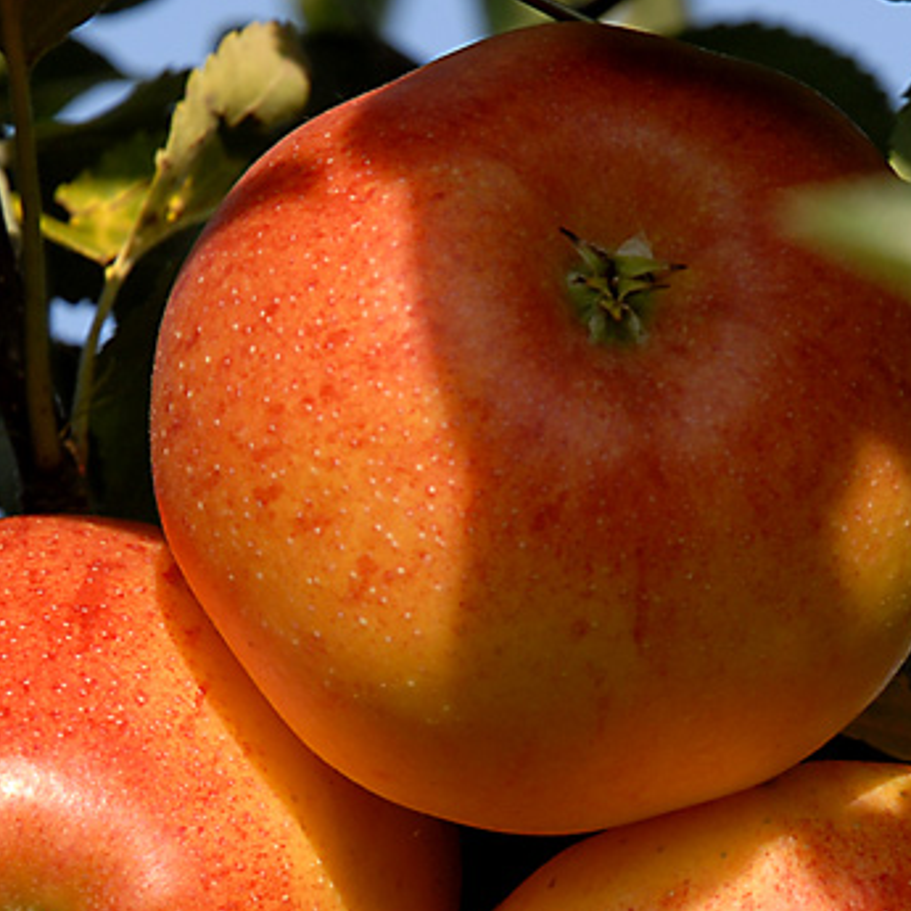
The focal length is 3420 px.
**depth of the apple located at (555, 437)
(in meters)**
0.314 meters

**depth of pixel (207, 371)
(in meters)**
0.333 meters

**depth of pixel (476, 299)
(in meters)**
0.319 meters

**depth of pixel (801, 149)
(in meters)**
0.334 meters

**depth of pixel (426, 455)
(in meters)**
0.315 meters

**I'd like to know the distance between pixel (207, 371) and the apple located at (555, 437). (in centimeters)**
3.9 centimeters

